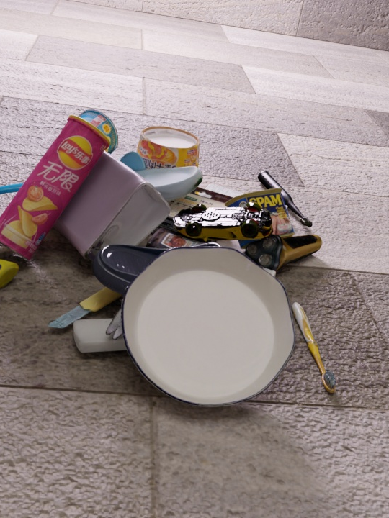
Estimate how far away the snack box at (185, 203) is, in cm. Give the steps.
Edges: (219, 186), (197, 240)
True size across the view ≈ 9.8 cm
Apparent size = sqrt((219 - 197)^2 + (240 - 186)^2) = 58 px
Focal length ≈ 660 px
Depth = focal length * true size / apparent size = 660 * 9.8 / 58 = 111.5 cm
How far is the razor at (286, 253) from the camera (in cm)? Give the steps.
Edges: (252, 260), (321, 238)
True size across the view ≈ 11.6 cm
Apparent size = sqrt((321 - 252)^2 + (260 - 238)^2) = 72 px
Depth = focal length * true size / apparent size = 660 * 11.6 / 72 = 106.3 cm
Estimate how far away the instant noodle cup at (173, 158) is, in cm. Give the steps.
Edges: (169, 126), (169, 201)
True size across the view ≈ 13.7 cm
Apparent size = 201 - 126 = 75 px
Depth = focal length * true size / apparent size = 660 * 13.7 / 75 = 120.6 cm
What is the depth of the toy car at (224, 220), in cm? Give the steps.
Edges: (162, 224), (272, 220)
True size across the view ≈ 16.9 cm
Apparent size = sqrt((272 - 162)^2 + (224 - 220)^2) = 110 px
Depth = focal length * true size / apparent size = 660 * 16.9 / 110 = 101.4 cm
